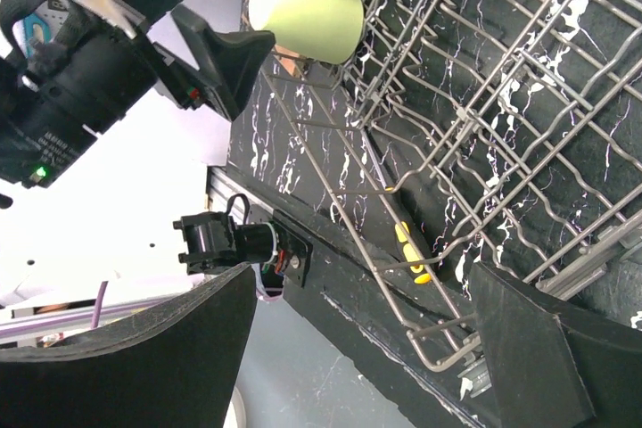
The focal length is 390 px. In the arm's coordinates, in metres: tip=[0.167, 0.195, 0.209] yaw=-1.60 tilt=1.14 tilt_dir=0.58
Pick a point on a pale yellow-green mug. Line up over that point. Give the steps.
Pale yellow-green mug: pixel (314, 26)
Where the gripper would land: (570, 235)
Offset right in the picture ≈ -0.221 m
Offset up in the picture ≈ 0.206 m
Picture right, in the arm's axes = (cos(yaw), sin(yaw)) = (cos(-1.60), sin(-1.60)) = (-0.029, -1.000)
Picture up, in the arm's axes = (-sin(yaw), cos(yaw)) = (1.000, -0.029)
Move = offset right × picture right + offset up × picture up = -0.221 × (-0.029, -1.000) + 0.206 × (1.000, -0.029) = (0.212, 0.215) m
Goal = tip + move = (0.167, 0.195) + (0.212, 0.215) = (0.379, 0.410) m
Distance to move = √(0.212² + 0.215²) = 0.302 m
Lined up to begin with (within 0.02 m)? 0.302 ≥ 0.02, so no
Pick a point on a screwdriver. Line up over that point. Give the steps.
Screwdriver: pixel (419, 274)
Where the gripper would land: (570, 235)
Offset right in the picture ≈ -0.124 m
Offset up in the picture ≈ -0.042 m
Picture right, in the arm's axes = (cos(yaw), sin(yaw)) = (cos(-1.60), sin(-1.60)) = (-0.029, -1.000)
Picture up, in the arm's axes = (-sin(yaw), cos(yaw)) = (1.000, -0.029)
Move = offset right × picture right + offset up × picture up = -0.124 × (-0.029, -1.000) + (-0.042) × (1.000, -0.029) = (-0.038, 0.125) m
Goal = tip + move = (0.167, 0.195) + (-0.038, 0.125) = (0.129, 0.320) m
Distance to move = √((-0.038)² + 0.125²) = 0.131 m
Lined up to begin with (within 0.02 m)? 0.131 ≥ 0.02, so no
